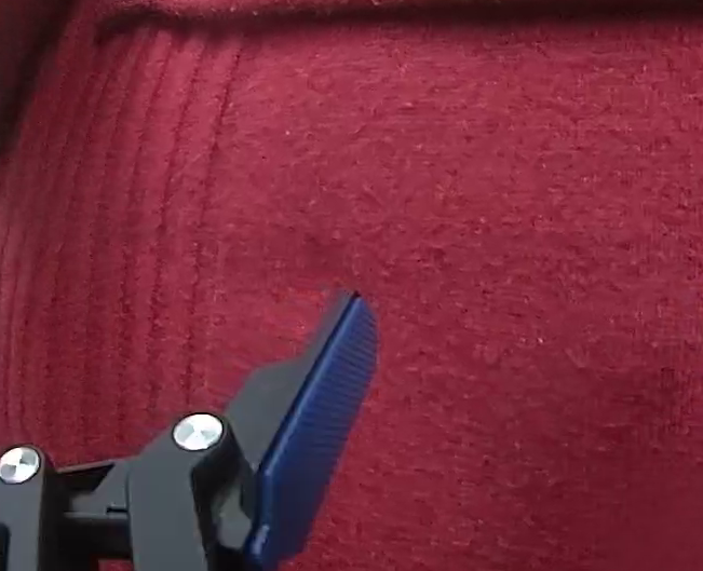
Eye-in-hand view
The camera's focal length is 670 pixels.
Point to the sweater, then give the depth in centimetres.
(536, 122), 16.0 centimeters
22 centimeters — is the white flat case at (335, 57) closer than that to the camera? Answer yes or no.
I don't see the white flat case anywhere in the frame.
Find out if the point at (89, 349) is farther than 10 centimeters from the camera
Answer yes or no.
yes
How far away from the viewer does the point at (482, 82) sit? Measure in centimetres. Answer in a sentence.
The point at (482, 82) lies at roughly 17.0 centimeters from the camera.
